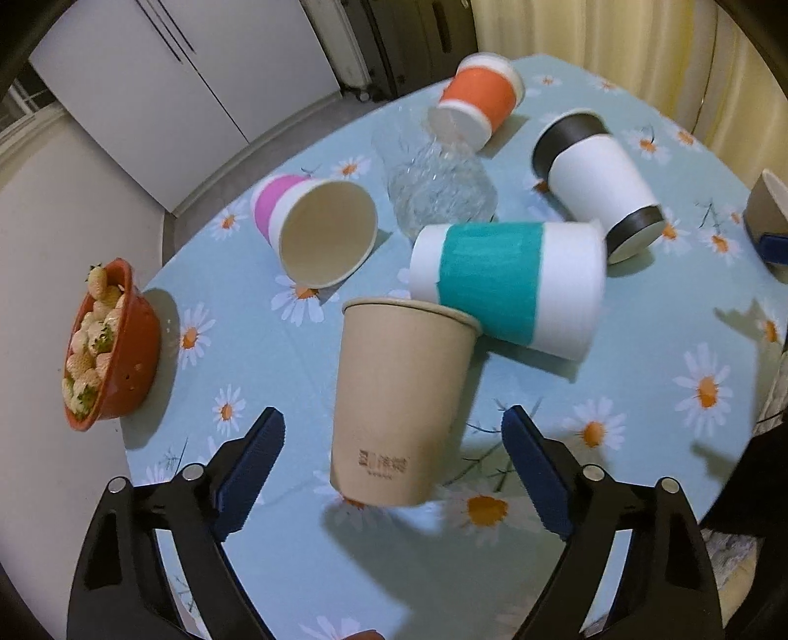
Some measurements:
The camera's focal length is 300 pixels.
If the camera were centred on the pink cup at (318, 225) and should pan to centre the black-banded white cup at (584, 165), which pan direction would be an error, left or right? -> left
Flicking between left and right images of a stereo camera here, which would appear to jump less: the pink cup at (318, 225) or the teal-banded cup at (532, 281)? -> the pink cup
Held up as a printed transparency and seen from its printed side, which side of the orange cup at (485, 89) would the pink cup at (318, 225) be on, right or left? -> left
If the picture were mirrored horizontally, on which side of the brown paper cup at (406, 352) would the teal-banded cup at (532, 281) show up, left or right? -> left
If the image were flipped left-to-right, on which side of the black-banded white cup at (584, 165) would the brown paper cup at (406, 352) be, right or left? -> right
